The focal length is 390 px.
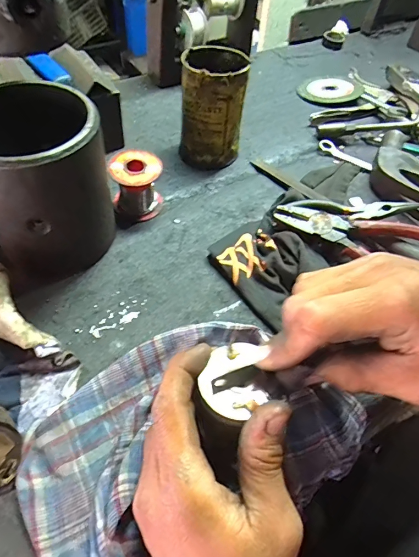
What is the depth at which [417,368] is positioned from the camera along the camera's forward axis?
0.201m

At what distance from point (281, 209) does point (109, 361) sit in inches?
8.81

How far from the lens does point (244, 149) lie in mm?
508

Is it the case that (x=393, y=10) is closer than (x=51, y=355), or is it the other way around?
(x=51, y=355)

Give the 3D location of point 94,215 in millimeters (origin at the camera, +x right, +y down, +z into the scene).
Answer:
(-106, -57, 349)

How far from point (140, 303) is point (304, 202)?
197 millimetres

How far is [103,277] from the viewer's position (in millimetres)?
370

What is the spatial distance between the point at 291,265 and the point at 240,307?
2.45 inches

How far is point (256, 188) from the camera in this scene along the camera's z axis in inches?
18.17

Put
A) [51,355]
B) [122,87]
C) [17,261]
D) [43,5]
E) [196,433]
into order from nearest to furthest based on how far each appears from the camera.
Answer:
1. [43,5]
2. [196,433]
3. [51,355]
4. [17,261]
5. [122,87]

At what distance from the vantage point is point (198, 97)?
41.2 centimetres

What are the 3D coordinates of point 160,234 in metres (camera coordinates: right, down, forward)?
(-0.052, -0.047, 0.404)

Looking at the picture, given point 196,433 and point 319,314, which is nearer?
point 319,314

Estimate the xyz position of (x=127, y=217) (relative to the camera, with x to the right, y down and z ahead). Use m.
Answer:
(-0.089, -0.066, 0.415)

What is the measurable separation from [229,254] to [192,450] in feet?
0.685

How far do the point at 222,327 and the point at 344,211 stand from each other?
19.6 centimetres

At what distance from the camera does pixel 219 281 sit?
14.83 inches

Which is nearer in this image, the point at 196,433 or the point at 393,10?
the point at 196,433

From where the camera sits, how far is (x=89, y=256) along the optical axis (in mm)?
372

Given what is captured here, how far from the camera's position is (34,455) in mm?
268

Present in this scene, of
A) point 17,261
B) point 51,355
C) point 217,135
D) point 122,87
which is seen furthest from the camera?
point 122,87

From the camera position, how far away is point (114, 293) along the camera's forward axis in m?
0.361

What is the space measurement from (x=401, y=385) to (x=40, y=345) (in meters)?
0.248
